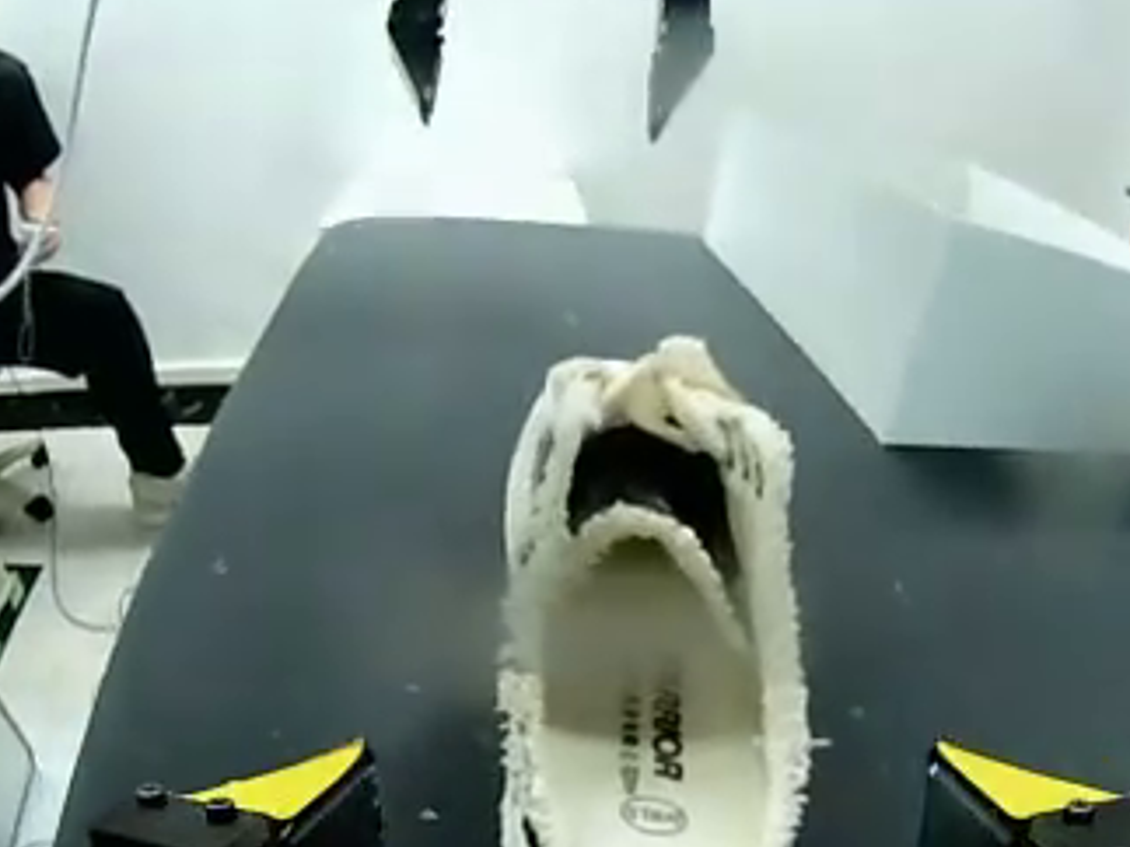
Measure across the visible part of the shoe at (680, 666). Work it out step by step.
Physical size ≈ 7.4 cm
Endpoints: (502, 666), (799, 666)
Apparent size = 799 − 502 = 297 px
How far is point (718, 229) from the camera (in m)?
0.658
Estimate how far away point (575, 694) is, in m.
0.199
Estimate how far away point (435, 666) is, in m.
0.239
